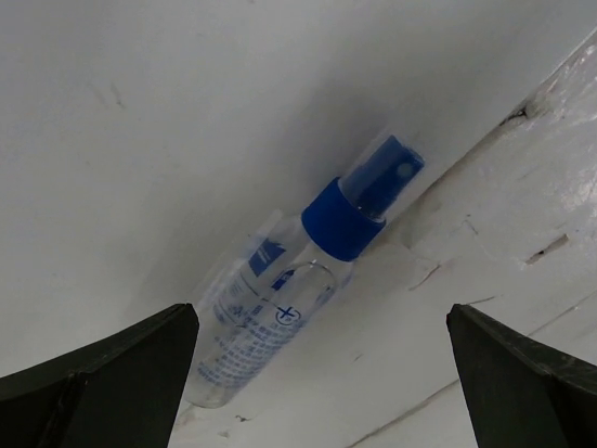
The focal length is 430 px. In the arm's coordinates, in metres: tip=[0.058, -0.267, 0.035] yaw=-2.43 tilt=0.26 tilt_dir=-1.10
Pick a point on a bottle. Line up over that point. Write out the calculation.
Bottle: pixel (260, 304)
Spot straight below the gripper: (320, 274)
Error right in the image ≈ -0.022 m
Error up in the image ≈ 0.005 m (as if seen from straight overhead; perspective puts the point's pixel below the landing spot)
Image right, in the arm's axes = (cos(yaw), sin(yaw)) = (cos(-2.43), sin(-2.43)) = (-0.757, -0.653)
Image up, in the arm's axes = (-sin(yaw), cos(yaw)) = (0.653, -0.757)
Move = error right · image right + error up · image up = -0.022 · (-0.757, -0.653) + 0.005 · (0.653, -0.757) = (0.020, 0.011) m
New position = tip + move = (0.058, -0.267) + (0.020, 0.011) = (0.078, -0.256) m
Distance to move = √(0.020² + 0.011²) = 0.023 m
Lined up already (within 0.02 m)? 0.023 ≥ 0.02, so no
